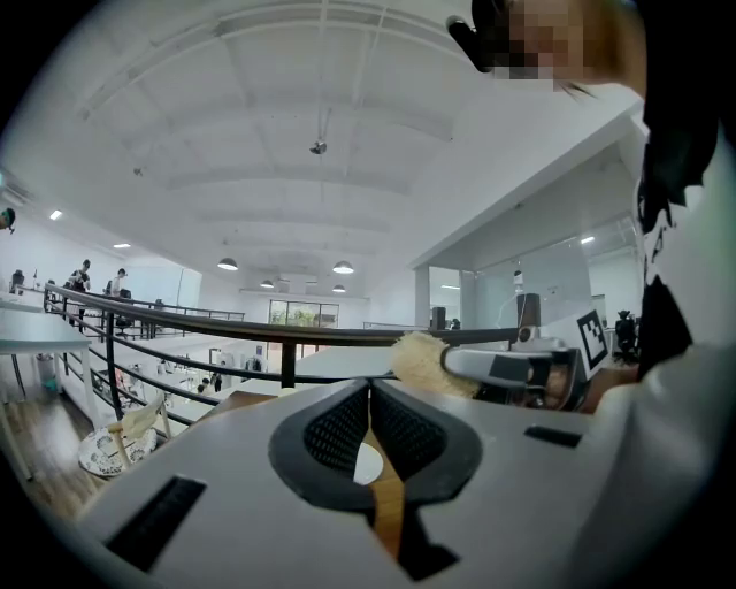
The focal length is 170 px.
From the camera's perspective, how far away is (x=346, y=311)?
5410mm

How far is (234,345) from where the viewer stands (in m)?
5.068

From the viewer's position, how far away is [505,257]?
2902mm

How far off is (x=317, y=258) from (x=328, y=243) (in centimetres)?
66.4

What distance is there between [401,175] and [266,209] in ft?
10.185

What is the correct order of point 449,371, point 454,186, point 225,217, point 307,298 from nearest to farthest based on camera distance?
point 449,371 < point 454,186 < point 225,217 < point 307,298

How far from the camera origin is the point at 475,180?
1.558 meters

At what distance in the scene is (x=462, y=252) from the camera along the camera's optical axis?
3.565 metres

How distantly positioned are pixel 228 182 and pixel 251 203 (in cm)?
73.0

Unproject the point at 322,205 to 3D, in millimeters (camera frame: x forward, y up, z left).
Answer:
(3550, 1967, 972)

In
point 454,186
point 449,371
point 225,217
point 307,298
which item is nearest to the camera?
point 449,371

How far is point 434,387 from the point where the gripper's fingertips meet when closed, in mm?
67

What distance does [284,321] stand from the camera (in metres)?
5.243

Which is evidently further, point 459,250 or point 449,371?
point 459,250

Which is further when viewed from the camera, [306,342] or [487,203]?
[487,203]

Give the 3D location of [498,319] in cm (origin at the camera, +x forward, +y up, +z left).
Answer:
(305.4, -51.2, -269.3)

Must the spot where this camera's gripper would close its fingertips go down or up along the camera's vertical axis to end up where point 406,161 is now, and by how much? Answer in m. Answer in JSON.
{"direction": "up", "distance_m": 2.286}

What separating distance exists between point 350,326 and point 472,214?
4451 mm

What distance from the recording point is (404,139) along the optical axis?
205.5cm

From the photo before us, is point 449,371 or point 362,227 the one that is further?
point 362,227

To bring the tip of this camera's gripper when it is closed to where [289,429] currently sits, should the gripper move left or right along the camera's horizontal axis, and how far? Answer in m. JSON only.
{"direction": "left", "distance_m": 0.037}

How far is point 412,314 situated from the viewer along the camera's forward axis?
3511 millimetres

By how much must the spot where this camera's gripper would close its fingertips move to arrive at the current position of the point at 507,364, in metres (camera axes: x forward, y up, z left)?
(0.001, -0.002, -0.104)

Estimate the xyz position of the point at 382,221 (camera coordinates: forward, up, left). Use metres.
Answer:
(4.051, 1.775, -0.383)

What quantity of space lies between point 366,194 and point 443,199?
5.508 feet

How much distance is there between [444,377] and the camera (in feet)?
0.456

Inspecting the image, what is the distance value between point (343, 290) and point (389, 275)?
157.2 centimetres
